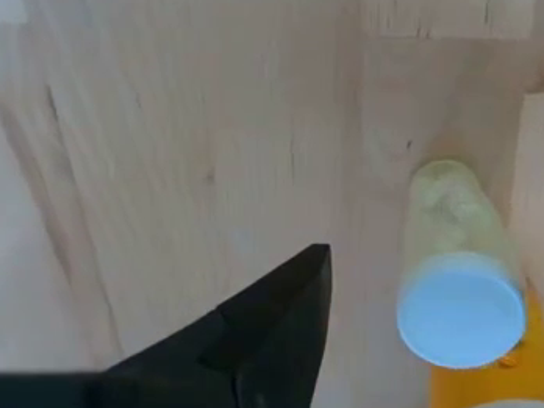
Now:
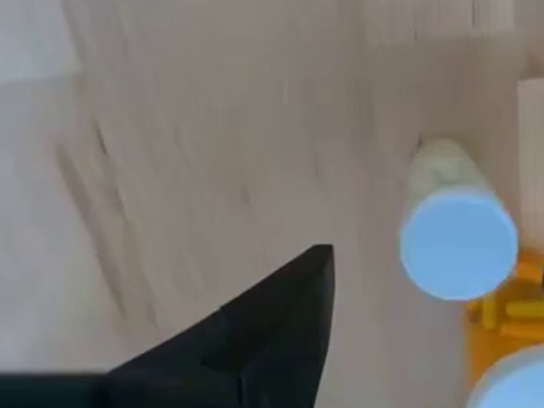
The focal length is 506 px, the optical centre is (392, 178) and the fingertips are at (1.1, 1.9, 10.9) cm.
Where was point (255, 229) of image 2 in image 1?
[222, 212]
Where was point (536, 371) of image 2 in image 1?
out of view
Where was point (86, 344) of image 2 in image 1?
[29, 314]
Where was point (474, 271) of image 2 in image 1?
[474, 341]
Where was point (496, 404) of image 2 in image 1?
out of view
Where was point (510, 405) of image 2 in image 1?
out of view
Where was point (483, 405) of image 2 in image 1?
out of view
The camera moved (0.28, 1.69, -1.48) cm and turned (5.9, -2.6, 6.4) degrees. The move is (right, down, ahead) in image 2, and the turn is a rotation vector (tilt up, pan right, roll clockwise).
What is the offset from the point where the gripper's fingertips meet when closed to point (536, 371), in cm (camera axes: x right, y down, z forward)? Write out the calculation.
Same point in image 1: out of view, so can't triangulate
Estimated depth ≈ 11.6 cm
Right of the camera = (x - centre x) × depth / focal length = (536 - 392) × 11.6 / 506 = 3.3 cm
Down from the camera = (y - centre y) × depth / focal length = (371 - 178) × 11.6 / 506 = 4.4 cm
Offset = (right, down, depth) - fingertips = (3.3, 4.4, 11.6) - (1.1, 1.9, 10.9) = (2.2, 2.5, 0.7) cm
Would the fingertips close on that exact spot? no
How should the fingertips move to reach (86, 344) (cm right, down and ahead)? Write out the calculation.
Same point in image 1: (29, 314)
Lens distortion: small
With the camera's turn undone = (29, 314) rotated by (-5.9, 2.6, -6.4) degrees = (70, 406)
Parallax in y = 406 - 344 = 62 px
Pixels from centre = 406 - 178 = 228 px
Depth = (focal length × move down - pixels from centre × move ahead) / parallax = (506 × 1.69 - 228 × (-1.48)) / 62 = (855.14 - (-337.44)) / 62 = 1192.58 / 62 = 19.2 cm
Right of the camera ≈ -11.8 cm
Down from the camera ≈ 6.4 cm
Offset = (right, down, depth) - fingertips = (-11.8, 6.4, 19.2) - (1.1, 1.9, 10.9) = (-12.9, 4.5, 8.3) cm
Would the fingertips close on that exact spot? no
